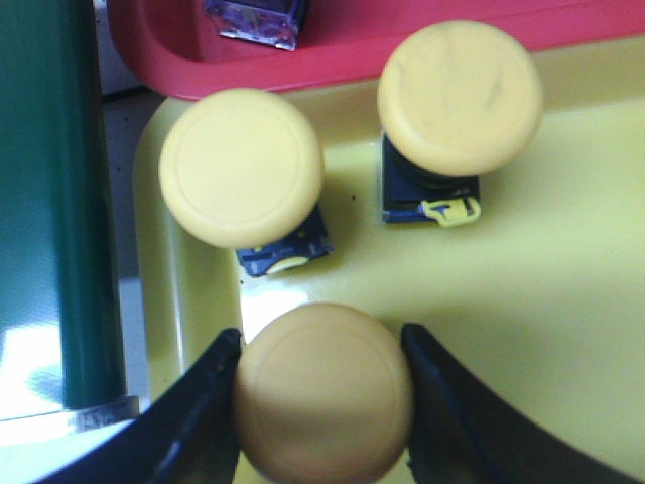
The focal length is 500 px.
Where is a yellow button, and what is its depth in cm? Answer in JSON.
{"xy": [240, 165], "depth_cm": 11.4}
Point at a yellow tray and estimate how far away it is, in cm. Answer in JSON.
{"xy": [529, 291], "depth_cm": 18.1}
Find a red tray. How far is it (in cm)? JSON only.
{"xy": [166, 40], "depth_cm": 17.9}
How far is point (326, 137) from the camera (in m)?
0.19
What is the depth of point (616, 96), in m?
0.19
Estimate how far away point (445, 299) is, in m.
0.18
